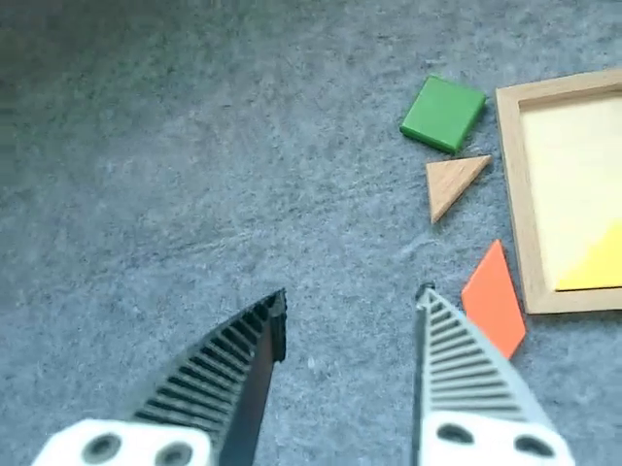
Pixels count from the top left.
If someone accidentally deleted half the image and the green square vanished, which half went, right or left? Right.
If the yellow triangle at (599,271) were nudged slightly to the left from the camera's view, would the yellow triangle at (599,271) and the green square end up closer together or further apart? Closer together.
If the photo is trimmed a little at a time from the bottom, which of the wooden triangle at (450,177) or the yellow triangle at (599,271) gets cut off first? The yellow triangle.
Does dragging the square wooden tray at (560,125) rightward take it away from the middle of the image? Yes.
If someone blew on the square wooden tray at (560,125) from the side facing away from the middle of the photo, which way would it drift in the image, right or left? Left.
